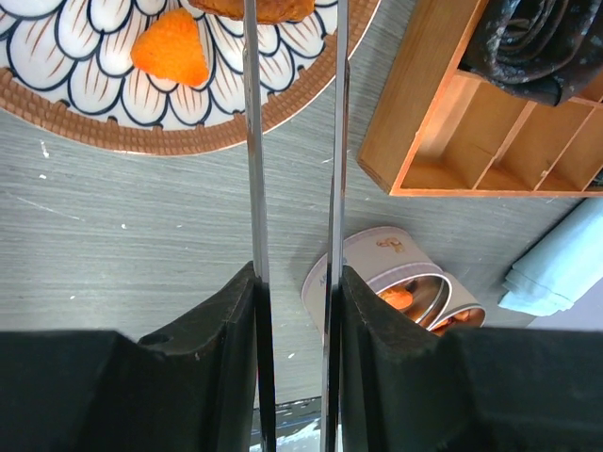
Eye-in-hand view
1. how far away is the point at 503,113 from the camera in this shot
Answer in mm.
278 mm
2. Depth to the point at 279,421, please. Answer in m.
0.562 m
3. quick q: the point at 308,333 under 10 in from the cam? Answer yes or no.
no
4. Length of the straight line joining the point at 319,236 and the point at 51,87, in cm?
22.7 cm
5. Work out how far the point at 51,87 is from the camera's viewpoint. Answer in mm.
161 mm
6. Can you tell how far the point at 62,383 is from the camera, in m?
0.032 m
